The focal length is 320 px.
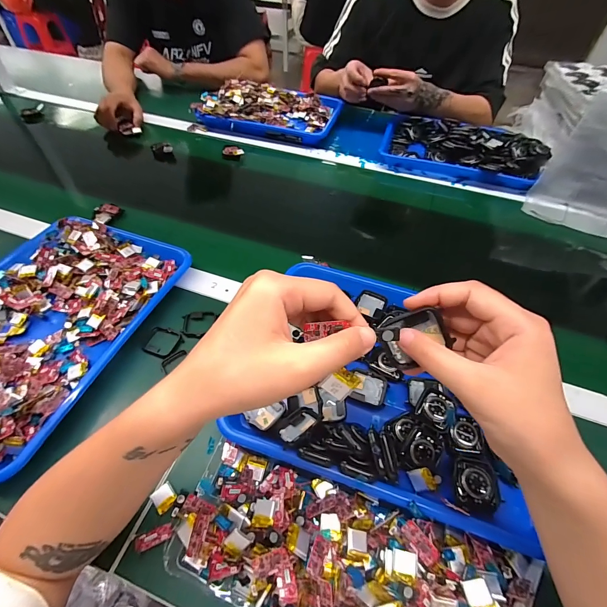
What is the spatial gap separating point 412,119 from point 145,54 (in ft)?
2.388

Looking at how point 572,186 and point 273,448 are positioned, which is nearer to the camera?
point 273,448

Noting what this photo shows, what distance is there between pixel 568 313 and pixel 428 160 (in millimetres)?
1379

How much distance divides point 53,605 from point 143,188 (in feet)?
5.486

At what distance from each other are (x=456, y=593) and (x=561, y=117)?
2.592 feet

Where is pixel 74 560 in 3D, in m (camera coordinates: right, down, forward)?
(-0.157, 0.176, 0.221)

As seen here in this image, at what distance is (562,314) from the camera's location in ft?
5.131

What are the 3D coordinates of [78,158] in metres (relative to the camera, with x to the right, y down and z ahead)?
(-0.872, -0.564, 1.250)

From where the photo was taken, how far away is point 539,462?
0.575 feet

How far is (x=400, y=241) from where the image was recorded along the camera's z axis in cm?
104.2

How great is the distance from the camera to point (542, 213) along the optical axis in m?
0.594

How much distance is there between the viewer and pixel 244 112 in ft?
2.572

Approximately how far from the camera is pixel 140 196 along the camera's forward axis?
1590mm

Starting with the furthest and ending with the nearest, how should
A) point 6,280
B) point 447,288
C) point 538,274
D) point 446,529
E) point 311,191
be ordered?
1. point 538,274
2. point 311,191
3. point 6,280
4. point 446,529
5. point 447,288

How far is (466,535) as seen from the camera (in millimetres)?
278

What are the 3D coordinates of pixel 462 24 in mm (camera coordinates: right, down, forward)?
(399, -697, 803)

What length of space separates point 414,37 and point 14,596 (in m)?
1.181

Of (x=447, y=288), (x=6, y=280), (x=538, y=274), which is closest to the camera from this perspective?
(x=447, y=288)

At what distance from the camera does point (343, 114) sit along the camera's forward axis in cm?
84.4

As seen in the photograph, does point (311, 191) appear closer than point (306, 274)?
No

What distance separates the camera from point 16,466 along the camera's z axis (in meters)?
0.305

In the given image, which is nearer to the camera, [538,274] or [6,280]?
[6,280]

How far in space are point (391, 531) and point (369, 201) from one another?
910 millimetres
